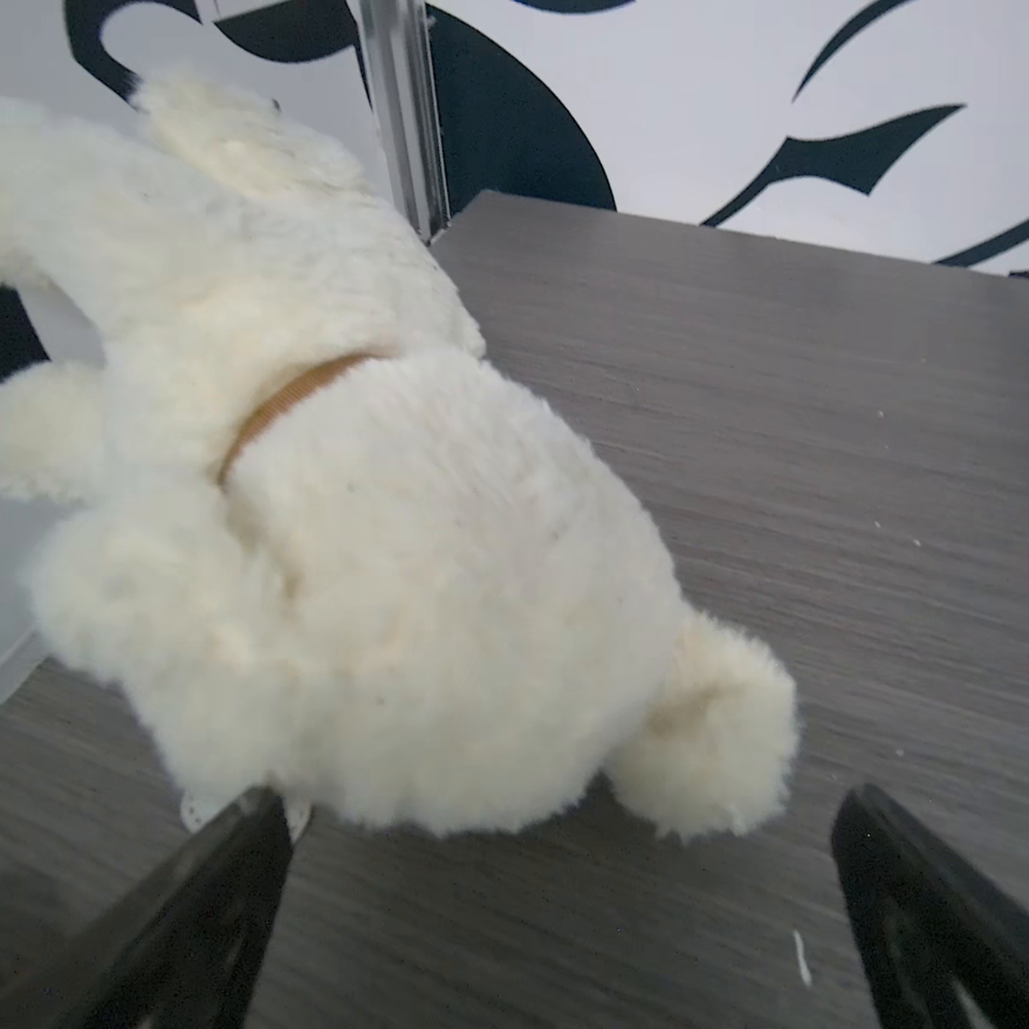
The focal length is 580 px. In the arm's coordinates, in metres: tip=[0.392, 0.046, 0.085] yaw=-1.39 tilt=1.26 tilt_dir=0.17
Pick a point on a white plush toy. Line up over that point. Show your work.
White plush toy: pixel (355, 569)
Where the gripper would land: (541, 925)
Error right in the picture: about -0.033 m
Error up in the picture: about 0.027 m
Picture right, in the arm's axes = (cos(yaw), sin(yaw)) = (cos(-1.39), sin(-1.39)) = (0.180, -0.984)
Picture up, in the arm's axes = (-sin(yaw), cos(yaw)) = (0.984, 0.180)
Move = error right * picture right + error up * picture up = -0.033 * (0.180, -0.984) + 0.027 * (0.984, 0.180) = (0.021, 0.037) m
New position = tip + move = (0.392, 0.046) + (0.021, 0.037) = (0.413, 0.083) m
Distance to move = sqrt(0.021^2 + 0.037^2) = 0.043 m
Lined up before the move (within 0.02 m)? 0.043 >= 0.02, so no
